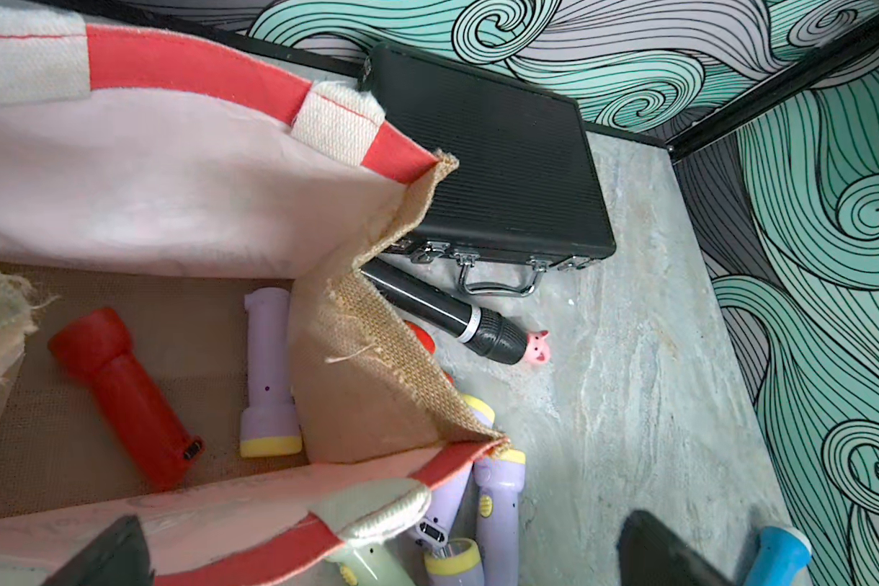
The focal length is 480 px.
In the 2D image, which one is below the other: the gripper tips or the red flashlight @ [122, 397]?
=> In the 2D image, the gripper tips are below the red flashlight @ [122, 397].
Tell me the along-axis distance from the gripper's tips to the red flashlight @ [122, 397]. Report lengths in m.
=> Still 0.184 m.
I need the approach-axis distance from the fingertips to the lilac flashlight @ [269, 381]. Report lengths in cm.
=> Around 22.3 cm to go.
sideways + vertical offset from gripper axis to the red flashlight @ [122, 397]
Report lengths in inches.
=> The in-plane displacement from the gripper axis to the red flashlight @ [122, 397] amounts to 6.8 in to the left and 5.4 in down.
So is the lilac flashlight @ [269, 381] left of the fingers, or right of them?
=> Left, no doubt.
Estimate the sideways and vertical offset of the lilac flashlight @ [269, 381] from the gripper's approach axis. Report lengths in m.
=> The gripper should go 0.085 m to the left and 0.158 m down.
